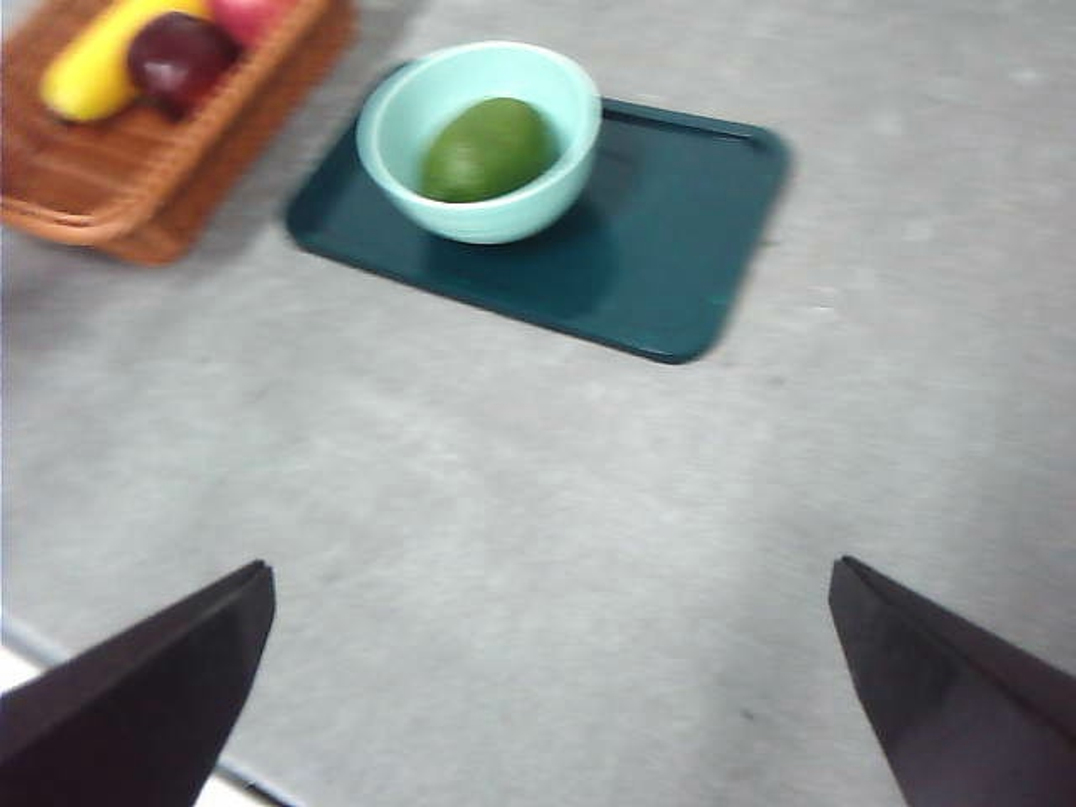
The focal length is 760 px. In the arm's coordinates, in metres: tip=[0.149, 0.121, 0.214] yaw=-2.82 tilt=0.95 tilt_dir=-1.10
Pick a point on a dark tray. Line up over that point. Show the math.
Dark tray: pixel (673, 221)
Where the gripper would land: (652, 757)
Error right in the image ≈ 0.030 m
Error up in the image ≈ 0.267 m
Image right, in the arm's axes = (cos(yaw), sin(yaw)) = (cos(-2.82), sin(-2.82)) = (-0.949, -0.316)
Image up, in the arm's axes = (-sin(yaw), cos(yaw)) = (0.316, -0.949)
Move = error right × image right + error up × image up = 0.030 × (-0.949, -0.316) + 0.267 × (0.316, -0.949) = (0.056, -0.263) m
Goal = tip + move = (0.149, 0.121) + (0.056, -0.263) = (0.205, -0.142) m
Distance to move = √(0.056² + (-0.263)²) = 0.269 m
Lined up before the move (within 0.02 m)? 0.269 ≥ 0.02, so no
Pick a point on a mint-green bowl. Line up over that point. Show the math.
Mint-green bowl: pixel (479, 138)
Where the gripper would land: (652, 757)
Error right in the image ≈ -0.065 m
Error up in the image ≈ 0.283 m
Image right, in the arm's axes = (cos(yaw), sin(yaw)) = (cos(-2.82), sin(-2.82)) = (-0.949, -0.316)
Image up, in the arm's axes = (-sin(yaw), cos(yaw)) = (0.316, -0.949)
Move = error right × image right + error up × image up = -0.065 × (-0.949, -0.316) + 0.283 × (0.316, -0.949) = (0.151, -0.248) m
Goal = tip + move = (0.149, 0.121) + (0.151, -0.248) = (0.300, -0.127) m
Distance to move = √(0.151² + (-0.248)²) = 0.290 m
Lined up before the move (within 0.02 m)? 0.290 ≥ 0.02, so no
